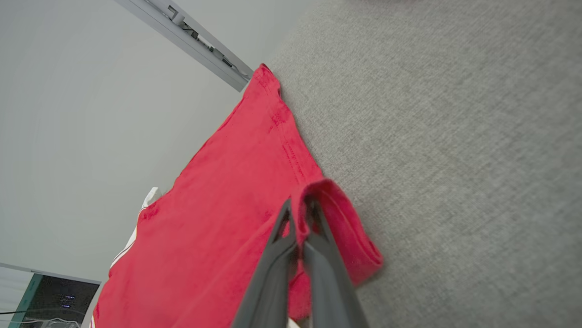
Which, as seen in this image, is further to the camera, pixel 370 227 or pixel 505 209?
pixel 370 227

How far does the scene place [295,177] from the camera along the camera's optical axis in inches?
6.00

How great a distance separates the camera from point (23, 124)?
0.595 m

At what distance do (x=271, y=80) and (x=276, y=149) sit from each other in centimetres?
10.4

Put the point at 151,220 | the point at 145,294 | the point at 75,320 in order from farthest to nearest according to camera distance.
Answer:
the point at 75,320, the point at 151,220, the point at 145,294

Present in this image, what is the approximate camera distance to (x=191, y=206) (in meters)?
0.255

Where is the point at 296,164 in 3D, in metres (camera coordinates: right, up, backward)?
(0.003, 0.000, -0.158)

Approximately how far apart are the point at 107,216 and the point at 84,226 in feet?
0.298

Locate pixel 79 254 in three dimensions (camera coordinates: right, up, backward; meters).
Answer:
(-0.774, -0.329, -0.863)

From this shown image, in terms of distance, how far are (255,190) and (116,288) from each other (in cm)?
29.7

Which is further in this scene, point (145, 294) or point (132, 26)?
point (132, 26)

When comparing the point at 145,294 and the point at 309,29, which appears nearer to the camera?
the point at 145,294

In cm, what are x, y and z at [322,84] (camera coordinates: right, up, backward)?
(2.3, 5.9, -18.9)

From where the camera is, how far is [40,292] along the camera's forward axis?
1258mm

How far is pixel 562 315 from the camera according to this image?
6.0 centimetres

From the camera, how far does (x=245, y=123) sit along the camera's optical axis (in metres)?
0.252

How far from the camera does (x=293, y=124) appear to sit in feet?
0.595

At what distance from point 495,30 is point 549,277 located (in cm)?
10.7

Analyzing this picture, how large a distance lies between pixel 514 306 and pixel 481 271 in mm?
13

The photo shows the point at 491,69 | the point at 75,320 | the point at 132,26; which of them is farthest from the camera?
the point at 75,320

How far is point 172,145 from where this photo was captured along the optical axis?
0.716 m

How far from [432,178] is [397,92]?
0.056 metres

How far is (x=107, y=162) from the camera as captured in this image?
2.293ft
